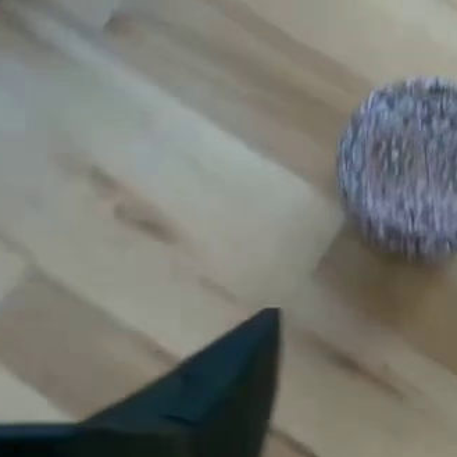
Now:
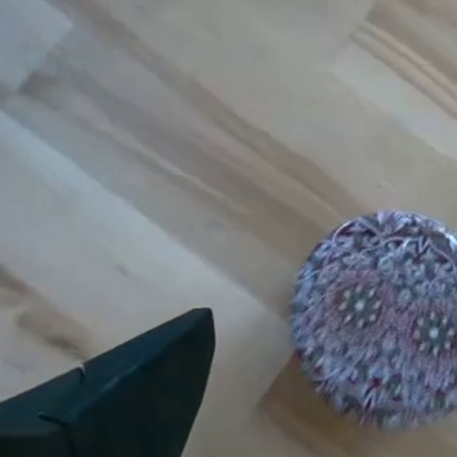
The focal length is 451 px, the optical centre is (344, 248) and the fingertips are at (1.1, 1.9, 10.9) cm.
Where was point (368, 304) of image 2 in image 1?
[402, 153]
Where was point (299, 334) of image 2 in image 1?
[345, 176]
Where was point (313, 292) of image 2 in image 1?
[354, 144]
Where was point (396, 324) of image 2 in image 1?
[427, 168]
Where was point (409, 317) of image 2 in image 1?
[437, 162]
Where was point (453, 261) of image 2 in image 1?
out of view
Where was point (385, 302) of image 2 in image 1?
[416, 150]
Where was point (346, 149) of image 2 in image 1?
[379, 54]
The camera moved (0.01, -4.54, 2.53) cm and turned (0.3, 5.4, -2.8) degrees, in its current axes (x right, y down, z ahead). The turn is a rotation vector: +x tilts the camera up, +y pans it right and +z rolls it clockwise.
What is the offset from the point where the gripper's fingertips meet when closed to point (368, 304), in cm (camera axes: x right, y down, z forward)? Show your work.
Match in image 1: (402, 153)
Lens distortion: small
Without the rotation = (402, 153) rotated by (-0.3, -5.4, 2.8) degrees = (364, 158)
Shift in y = 158 - 304 = -146 px
Pixels from centre = 158 - 248 = -90 px
Depth = (focal length · move down - pixels from centre · move ahead) / shift = (451 · (-4.54) - (-90) · 2.53) / (-146) = (-2047.54 - (-227.7)) / (-146) = -1819.84 / (-146) = 12.5 cm
Right of the camera = (x - centre x) · depth / focal length = (368 - 344) · 12.5 / 451 = 0.7 cm
Down from the camera = (y - centre y) · depth / focal length = (304 - 248) · 12.5 / 451 = 1.6 cm
Offset = (right, down, depth) - fingertips = (0.7, 1.6, 12.5) - (1.1, 1.9, 10.9) = (-0.4, -0.3, 1.6) cm
Between the fingers? no
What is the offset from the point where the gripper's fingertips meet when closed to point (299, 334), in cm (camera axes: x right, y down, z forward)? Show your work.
Match in image 1: (345, 176)
Lens distortion: small
Without the rotation = (345, 176) rotated by (-0.3, -5.4, 2.8) degrees = (306, 177)
Shift in y = 177 - 334 = -157 px
Pixels from centre = 177 - 248 = -71 px
Depth = (focal length · move down - pixels from centre · move ahead) / shift = (451 · (-4.54) - (-71) · 2.53) / (-157) = (-2047.54 - (-179.63)) / (-157) = -1867.91 / (-157) = 11.9 cm
Right of the camera = (x - centre x) · depth / focal length = (299 - 344) · 11.9 / 451 = -1.2 cm
Down from the camera = (y - centre y) · depth / focal length = (334 - 248) · 11.9 / 451 = 2.3 cm
Offset = (right, down, depth) - fingertips = (-1.2, 2.3, 11.9) - (1.1, 1.9, 10.9) = (-2.3, 0.4, 1.0) cm
Between the fingers? maybe
